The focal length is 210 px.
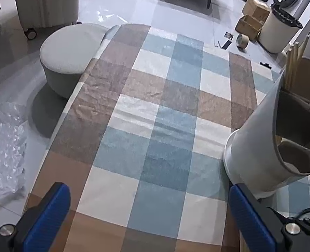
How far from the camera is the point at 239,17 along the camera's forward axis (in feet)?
4.685

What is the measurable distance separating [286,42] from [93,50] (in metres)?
1.230

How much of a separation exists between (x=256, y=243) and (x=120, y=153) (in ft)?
0.725

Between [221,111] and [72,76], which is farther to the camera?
[72,76]

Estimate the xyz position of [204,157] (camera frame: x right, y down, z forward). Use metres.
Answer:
(0.072, 0.045, 0.300)

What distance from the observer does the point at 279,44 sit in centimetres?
114.6

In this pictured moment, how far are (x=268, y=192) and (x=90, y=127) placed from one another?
0.265 meters

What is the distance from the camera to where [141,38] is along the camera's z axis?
0.414m

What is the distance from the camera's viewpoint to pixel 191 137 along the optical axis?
0.313 metres

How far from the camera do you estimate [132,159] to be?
0.900ft

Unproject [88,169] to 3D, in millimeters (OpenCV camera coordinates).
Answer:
(-84, 55, 253)

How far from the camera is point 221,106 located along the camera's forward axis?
36.0 cm

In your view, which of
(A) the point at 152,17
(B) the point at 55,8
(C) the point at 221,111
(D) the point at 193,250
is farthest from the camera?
(A) the point at 152,17

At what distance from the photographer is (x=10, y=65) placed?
28.57 inches

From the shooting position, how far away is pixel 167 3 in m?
1.270

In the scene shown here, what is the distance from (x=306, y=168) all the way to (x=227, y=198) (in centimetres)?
11.8

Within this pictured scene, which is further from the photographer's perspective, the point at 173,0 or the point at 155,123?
the point at 173,0

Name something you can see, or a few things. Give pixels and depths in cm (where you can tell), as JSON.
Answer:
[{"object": "round pouf", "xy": [70, 54], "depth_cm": 57.7}, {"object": "checked cloth", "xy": [149, 136], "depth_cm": 29.7}, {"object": "white divided utensil holder", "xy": [282, 136]}]
